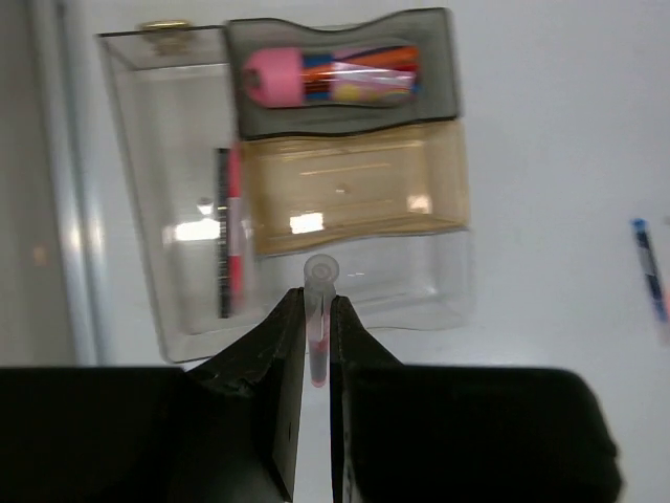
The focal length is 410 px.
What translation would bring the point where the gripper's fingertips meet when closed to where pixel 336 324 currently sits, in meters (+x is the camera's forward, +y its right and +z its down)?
(-0.041, 0.006, 0.001)

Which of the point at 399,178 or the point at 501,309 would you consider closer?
the point at 399,178

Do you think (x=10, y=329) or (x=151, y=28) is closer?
(x=151, y=28)

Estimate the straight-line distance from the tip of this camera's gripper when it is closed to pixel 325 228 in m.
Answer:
0.216

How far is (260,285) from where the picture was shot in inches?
14.10

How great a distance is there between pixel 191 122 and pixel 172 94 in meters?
0.025

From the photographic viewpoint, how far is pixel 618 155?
397 mm

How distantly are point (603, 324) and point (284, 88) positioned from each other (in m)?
0.387

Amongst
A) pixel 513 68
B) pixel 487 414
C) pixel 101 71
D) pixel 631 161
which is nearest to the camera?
pixel 487 414

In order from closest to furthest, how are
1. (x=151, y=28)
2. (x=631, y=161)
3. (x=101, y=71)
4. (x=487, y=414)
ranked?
(x=487, y=414) < (x=151, y=28) < (x=101, y=71) < (x=631, y=161)

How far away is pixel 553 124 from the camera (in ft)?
1.254

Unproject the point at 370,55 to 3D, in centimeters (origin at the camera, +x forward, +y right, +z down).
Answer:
(30.4, 2.6, -14.9)

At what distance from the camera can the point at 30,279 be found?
32.6cm

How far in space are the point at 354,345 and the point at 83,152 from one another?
1.116 feet

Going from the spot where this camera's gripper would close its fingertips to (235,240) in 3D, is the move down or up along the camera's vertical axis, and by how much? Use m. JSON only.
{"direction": "up", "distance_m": 0.029}

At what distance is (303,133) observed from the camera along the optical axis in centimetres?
28.7

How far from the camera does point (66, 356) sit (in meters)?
0.346

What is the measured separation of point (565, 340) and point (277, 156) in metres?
0.336

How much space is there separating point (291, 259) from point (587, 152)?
301mm

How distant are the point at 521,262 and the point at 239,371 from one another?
1.234 ft

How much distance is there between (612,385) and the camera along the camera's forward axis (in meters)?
0.431

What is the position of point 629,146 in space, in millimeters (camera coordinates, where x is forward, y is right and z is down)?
(397, 288, -107)

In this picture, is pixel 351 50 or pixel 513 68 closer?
pixel 351 50

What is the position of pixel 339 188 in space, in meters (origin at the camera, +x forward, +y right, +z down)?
(0.358, 0.004, -0.058)

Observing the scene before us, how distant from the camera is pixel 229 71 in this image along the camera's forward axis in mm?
274

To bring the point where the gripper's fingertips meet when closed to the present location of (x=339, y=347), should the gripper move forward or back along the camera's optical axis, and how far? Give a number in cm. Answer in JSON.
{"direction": "back", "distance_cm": 5.7}

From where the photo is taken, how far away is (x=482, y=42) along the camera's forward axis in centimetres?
36.2
